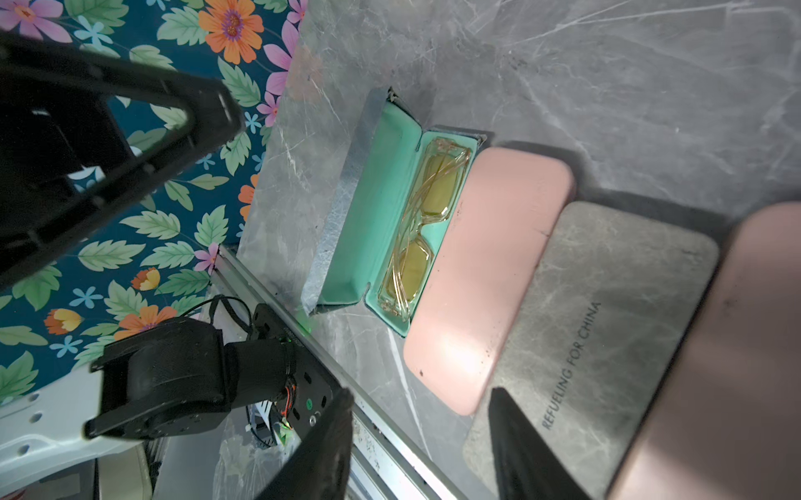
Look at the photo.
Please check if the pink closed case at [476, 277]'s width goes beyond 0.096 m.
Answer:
no
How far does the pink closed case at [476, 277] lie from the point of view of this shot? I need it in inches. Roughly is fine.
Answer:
The depth is 7 in.
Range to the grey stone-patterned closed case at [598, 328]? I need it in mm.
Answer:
Depth: 139 mm.
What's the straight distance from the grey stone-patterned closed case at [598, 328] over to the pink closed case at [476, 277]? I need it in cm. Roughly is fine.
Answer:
Estimated: 7 cm.
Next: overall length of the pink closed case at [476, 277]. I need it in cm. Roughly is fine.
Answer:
It's 16 cm long.
